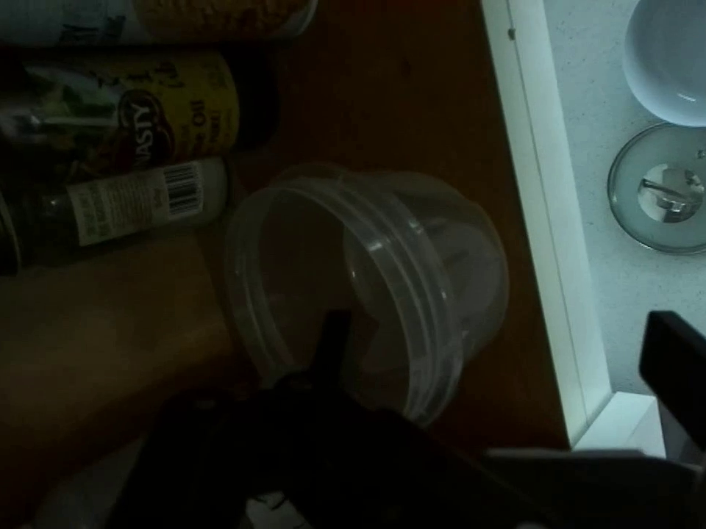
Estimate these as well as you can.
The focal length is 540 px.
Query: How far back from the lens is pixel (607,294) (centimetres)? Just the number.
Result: 77
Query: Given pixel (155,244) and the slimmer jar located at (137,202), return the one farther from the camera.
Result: pixel (155,244)
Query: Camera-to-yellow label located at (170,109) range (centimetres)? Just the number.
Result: 26
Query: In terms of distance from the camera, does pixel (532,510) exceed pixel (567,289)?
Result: No
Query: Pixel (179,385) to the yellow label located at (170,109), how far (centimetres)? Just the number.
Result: 23
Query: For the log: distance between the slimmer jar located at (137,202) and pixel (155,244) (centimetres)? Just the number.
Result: 9
